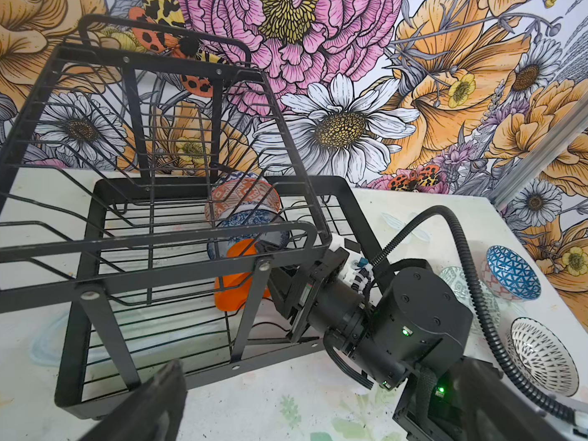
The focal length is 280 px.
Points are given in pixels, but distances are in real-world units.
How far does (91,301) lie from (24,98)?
45.5 centimetres

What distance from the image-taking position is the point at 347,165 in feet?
2.077

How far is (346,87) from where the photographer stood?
500mm

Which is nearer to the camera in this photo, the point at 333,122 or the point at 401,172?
the point at 333,122

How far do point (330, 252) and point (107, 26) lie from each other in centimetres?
40.7

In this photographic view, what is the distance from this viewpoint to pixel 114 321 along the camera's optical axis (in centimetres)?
19.3

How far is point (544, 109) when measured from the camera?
1.946 feet

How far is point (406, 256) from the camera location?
55.9 centimetres

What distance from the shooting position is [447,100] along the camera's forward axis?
1.785 ft

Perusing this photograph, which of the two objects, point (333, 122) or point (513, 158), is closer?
point (333, 122)

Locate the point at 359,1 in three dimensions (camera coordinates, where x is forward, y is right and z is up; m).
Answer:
(0.407, 0.100, 0.306)

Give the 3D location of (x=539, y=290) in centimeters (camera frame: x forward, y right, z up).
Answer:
(49.9, 48.6, -12.9)

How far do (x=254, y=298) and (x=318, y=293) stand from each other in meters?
0.085

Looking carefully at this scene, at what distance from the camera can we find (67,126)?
49.7 centimetres

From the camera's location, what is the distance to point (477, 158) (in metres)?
0.677

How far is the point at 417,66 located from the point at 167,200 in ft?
1.615

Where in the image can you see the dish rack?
(149,237)

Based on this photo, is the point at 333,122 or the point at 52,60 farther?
the point at 333,122
